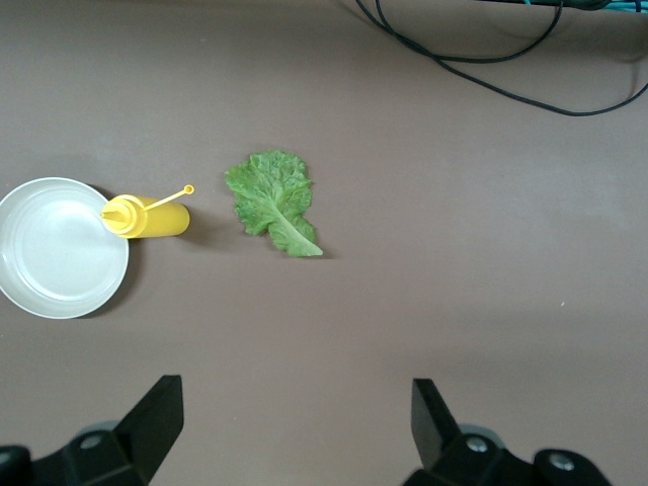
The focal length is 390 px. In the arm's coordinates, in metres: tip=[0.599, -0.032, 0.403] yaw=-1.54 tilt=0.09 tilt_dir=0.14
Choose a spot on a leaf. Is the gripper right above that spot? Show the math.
Leaf: at (268, 184)
Where the gripper would land: (319, 279)
Offset right in the picture ≈ -0.069 m
Offset up in the picture ≈ 0.135 m
Picture right, in the arm's axes = (cos(yaw), sin(yaw)) = (cos(-1.54), sin(-1.54)) = (0.031, -1.000)
Picture up, in the arm's axes = (-sin(yaw), cos(yaw)) = (1.000, 0.031)
Move = offset right × picture right + offset up × picture up = -0.069 × (0.031, -1.000) + 0.135 × (1.000, 0.031) = (0.133, 0.073) m
Target = tip + move = (0.599, -0.032) + (0.133, 0.073) = (0.732, 0.041) m
Length of the move = √(0.133² + 0.073²) = 0.152 m
Lined up (within 0.02 m)? 0.152 ≥ 0.02, so no
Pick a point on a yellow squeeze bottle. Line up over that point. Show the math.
Yellow squeeze bottle: at (134, 217)
Where the gripper would land: (319, 279)
Offset right in the picture ≈ -0.193 m
Offset up in the picture ≈ 0.085 m
Picture right, in the arm's axes = (cos(yaw), sin(yaw)) = (cos(-1.54), sin(-1.54)) = (0.031, -1.000)
Picture up, in the arm's axes = (-sin(yaw), cos(yaw)) = (1.000, 0.031)
Move = offset right × picture right + offset up × picture up = -0.193 × (0.031, -1.000) + 0.085 × (1.000, 0.031) = (0.079, 0.196) m
Target = tip + move = (0.599, -0.032) + (0.079, 0.196) = (0.678, 0.164) m
Length of the move = √(0.079² + 0.196²) = 0.211 m
Lined up before moving (within 0.02 m)? 0.211 ≥ 0.02, so no
